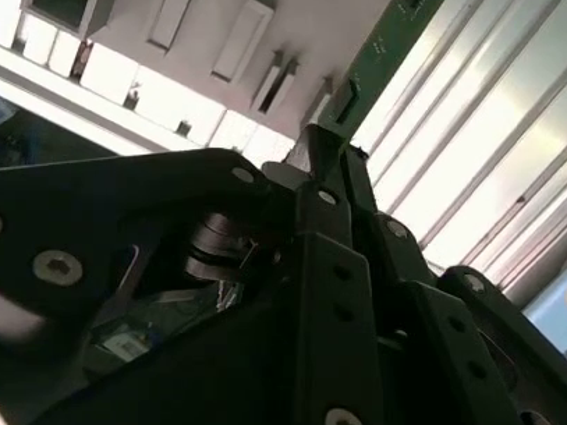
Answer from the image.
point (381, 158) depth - 39cm
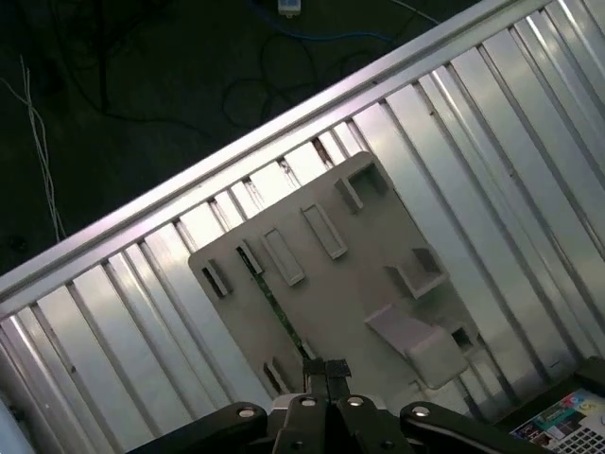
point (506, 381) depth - 37cm
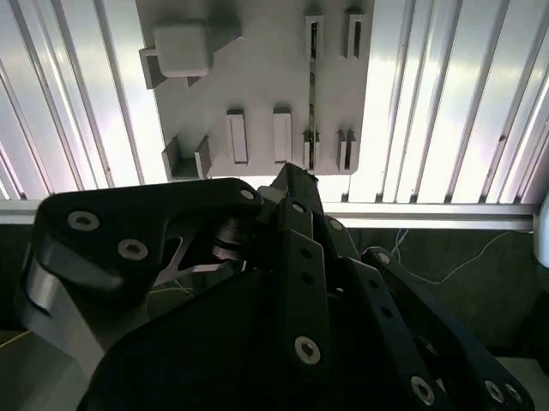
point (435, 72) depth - 32cm
